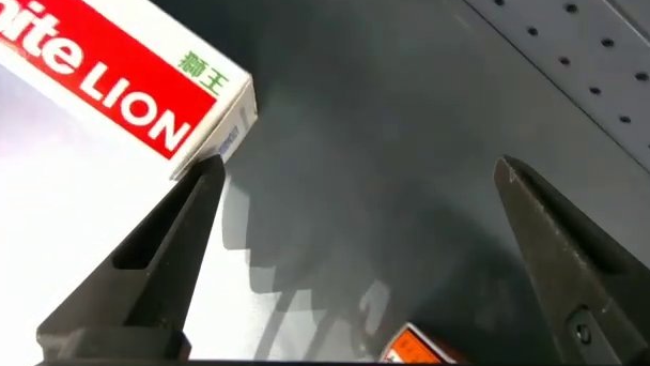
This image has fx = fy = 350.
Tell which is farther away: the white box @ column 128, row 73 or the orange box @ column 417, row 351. the orange box
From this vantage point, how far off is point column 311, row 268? roughly 18.0 centimeters
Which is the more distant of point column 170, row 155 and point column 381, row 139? point column 381, row 139
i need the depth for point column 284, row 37 roughly 18.1 centimeters
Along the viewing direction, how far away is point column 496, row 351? roughly 19.3 centimeters
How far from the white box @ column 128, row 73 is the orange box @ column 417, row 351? roughly 17.0 centimeters
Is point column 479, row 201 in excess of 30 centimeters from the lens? no
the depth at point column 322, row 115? roughly 18.1 centimeters
